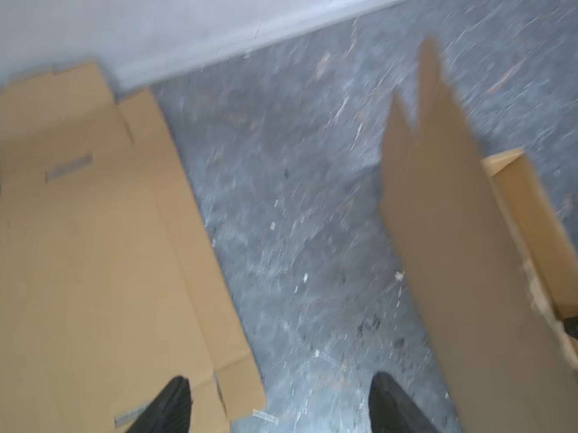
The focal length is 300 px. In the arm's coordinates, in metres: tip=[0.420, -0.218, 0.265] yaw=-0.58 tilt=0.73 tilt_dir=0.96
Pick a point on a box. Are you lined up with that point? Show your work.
Box: pixel (40, 301)
Where the gripper would land if it went straight down: (270, 334)
Offset right in the picture ≈ -0.254 m
Offset up in the picture ≈ 0.035 m
Picture right, in the arm's axes = (cos(yaw), sin(yaw)) = (cos(-0.58), sin(-0.58)) = (0.836, -0.548)
Picture up, in the arm's axes = (-sin(yaw), cos(yaw)) = (0.548, 0.836)
Move = offset right * picture right + offset up * picture up = -0.254 * (0.836, -0.548) + 0.035 * (0.548, 0.836) = (-0.193, 0.168) m
New position = tip + move = (0.420, -0.218) + (-0.193, 0.168) = (0.227, -0.050) m
Length of the move = sqrt((-0.193)^2 + 0.168^2) = 0.256 m
Lined up (within 0.02 m)? 0.256 >= 0.02, so no
